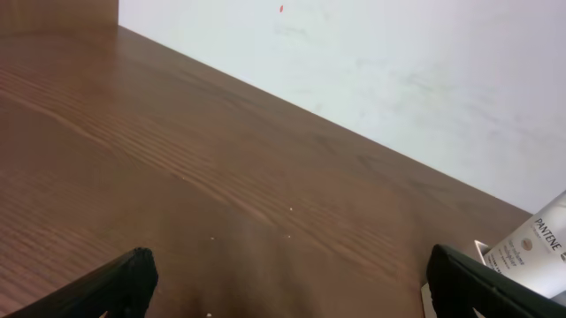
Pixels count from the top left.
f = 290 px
### My fingers vs the Pantene tube at (527, 257): how far apart, left to right in m? No need to be exact.
Right: 0.19 m.

### Report the distance the Pantene tube at (527, 257) lies ahead of the fingertips along the gripper's heading. Measure in m. No need to be exact.
Approximately 0.10 m.

